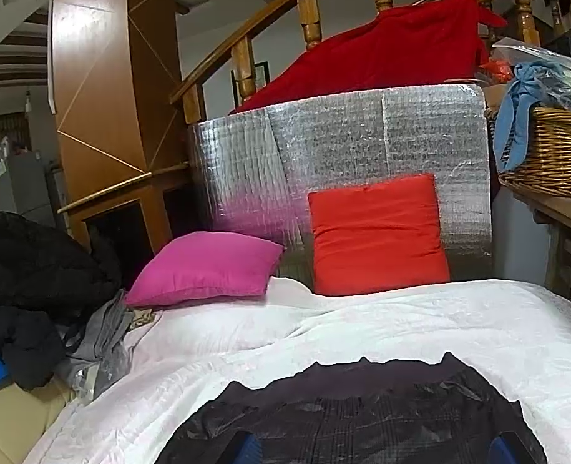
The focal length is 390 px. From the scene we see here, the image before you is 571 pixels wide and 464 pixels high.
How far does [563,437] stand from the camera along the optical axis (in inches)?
14.52

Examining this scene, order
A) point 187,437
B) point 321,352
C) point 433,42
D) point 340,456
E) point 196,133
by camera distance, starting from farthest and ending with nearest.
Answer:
point 196,133, point 433,42, point 321,352, point 187,437, point 340,456

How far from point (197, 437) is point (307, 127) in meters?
0.991

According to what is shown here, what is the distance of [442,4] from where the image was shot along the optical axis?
104.5 centimetres

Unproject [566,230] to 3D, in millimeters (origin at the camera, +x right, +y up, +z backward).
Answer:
(910, 56, -1032)

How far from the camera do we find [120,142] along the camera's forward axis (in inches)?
46.69

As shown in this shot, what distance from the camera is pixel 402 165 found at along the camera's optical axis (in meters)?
1.191

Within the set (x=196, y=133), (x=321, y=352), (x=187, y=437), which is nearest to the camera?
(x=187, y=437)

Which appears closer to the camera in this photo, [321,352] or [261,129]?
[321,352]

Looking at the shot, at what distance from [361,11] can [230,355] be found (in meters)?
4.236

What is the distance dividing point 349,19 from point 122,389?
4337 mm

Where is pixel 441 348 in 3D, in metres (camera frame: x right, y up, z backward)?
(0.295, -0.217, -0.660)

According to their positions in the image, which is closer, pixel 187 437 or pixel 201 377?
pixel 187 437

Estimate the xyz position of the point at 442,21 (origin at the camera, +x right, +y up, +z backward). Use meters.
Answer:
(0.448, 0.727, -1.060)

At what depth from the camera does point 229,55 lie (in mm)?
1329

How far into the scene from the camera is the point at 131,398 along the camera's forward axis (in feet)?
2.497

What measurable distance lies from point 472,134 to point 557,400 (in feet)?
2.853

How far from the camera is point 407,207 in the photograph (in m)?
1.123

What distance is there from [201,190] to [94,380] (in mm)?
763

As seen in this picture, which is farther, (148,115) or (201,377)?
(148,115)

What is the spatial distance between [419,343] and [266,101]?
0.925 metres

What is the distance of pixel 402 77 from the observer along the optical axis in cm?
112.5

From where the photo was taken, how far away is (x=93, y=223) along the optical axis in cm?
126.0
